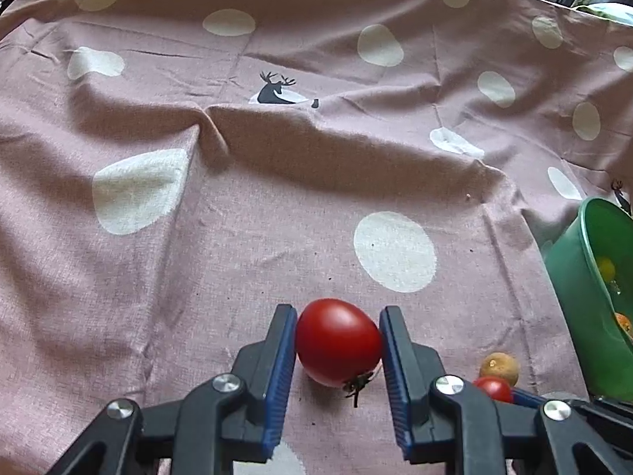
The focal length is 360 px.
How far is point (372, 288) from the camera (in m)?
0.237
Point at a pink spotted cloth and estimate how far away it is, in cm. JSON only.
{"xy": [225, 195], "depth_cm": 23.9}
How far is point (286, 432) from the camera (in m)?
0.161
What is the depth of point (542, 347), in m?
0.225
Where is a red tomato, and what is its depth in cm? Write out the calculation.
Pixel: (337, 341)
Endpoints: (297, 320), (376, 369)
Span in pixels = √((376 − 297)² + (369 − 320)²) = 93 px
Real span ≈ 3.0 cm
Depth = focal length × real span ÷ span in pixels = 360 × 3.0 ÷ 93 = 11.6 cm
